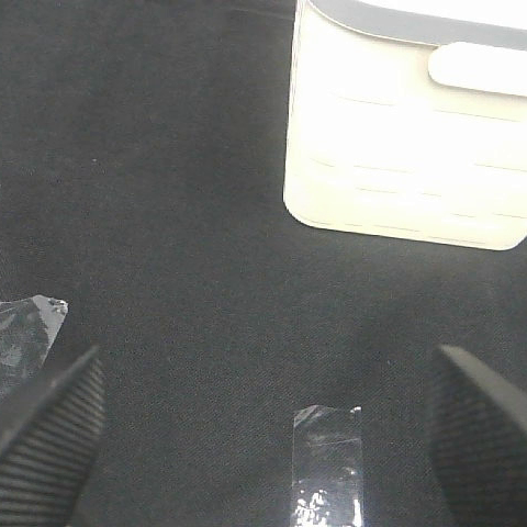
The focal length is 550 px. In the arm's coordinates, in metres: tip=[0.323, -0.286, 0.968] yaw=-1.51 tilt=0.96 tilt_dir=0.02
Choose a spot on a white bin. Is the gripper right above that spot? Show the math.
White bin: pixel (447, 118)
Going straight down, the gripper lands: below the picture
Error right in the picture: about 0.130 m
Error up in the picture: about 0.225 m
Picture right, in the arm's axes = (cos(yaw), sin(yaw)) = (cos(-1.51), sin(-1.51)) = (0.061, -0.998)
Picture up, in the arm's axes = (-sin(yaw), cos(yaw)) = (0.998, 0.061)
Move = error right * picture right + error up * picture up = 0.130 * (0.061, -0.998) + 0.225 * (0.998, 0.061) = (0.232, -0.116) m
New position = tip + move = (0.323, -0.286) + (0.232, -0.116) = (0.555, -0.402) m
Distance to move = sqrt(0.232^2 + (-0.116)^2) = 0.259 m
Lined up (within 0.02 m)? 0.259 >= 0.02, so no
